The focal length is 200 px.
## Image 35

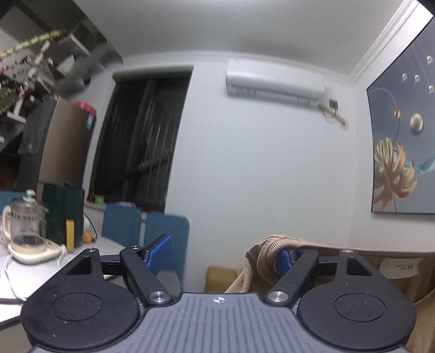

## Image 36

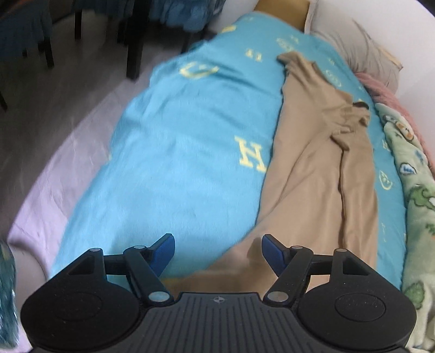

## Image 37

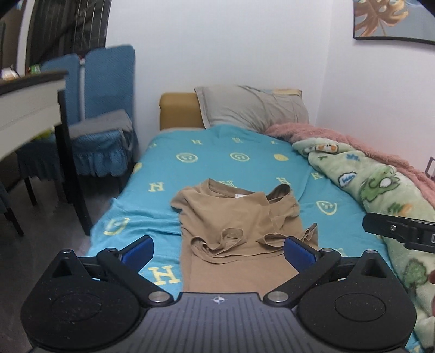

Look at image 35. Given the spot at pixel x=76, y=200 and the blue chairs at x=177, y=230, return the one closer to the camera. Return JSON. {"value": "spot at pixel x=76, y=200"}
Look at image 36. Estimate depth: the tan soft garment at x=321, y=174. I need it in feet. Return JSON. {"value_ft": 0.9}
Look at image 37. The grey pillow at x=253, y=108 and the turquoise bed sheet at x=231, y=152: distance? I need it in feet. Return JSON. {"value_ft": 1.3}
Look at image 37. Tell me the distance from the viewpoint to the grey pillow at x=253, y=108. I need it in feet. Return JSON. {"value_ft": 3.5}
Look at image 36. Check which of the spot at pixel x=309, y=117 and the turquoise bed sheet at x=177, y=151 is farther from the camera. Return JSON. {"value": "spot at pixel x=309, y=117"}
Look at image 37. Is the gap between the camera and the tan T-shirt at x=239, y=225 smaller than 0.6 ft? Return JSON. {"value": false}
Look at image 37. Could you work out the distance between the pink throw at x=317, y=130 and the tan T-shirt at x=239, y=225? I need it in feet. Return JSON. {"value_ft": 2.4}
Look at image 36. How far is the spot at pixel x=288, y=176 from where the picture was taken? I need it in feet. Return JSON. {"value_ft": 0.8}
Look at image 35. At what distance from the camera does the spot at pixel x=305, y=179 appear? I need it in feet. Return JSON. {"value_ft": 4.9}
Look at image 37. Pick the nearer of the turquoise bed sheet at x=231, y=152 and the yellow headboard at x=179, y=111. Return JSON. {"value": "turquoise bed sheet"}
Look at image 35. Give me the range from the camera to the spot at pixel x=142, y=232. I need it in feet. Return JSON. {"value_ft": 5.3}
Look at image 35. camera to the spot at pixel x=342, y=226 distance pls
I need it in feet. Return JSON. {"value_ft": 4.7}
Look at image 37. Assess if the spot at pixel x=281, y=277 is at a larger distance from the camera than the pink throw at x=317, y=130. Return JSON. {"value": false}
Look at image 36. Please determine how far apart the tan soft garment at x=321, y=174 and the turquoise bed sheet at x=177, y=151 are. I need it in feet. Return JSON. {"value_ft": 0.7}
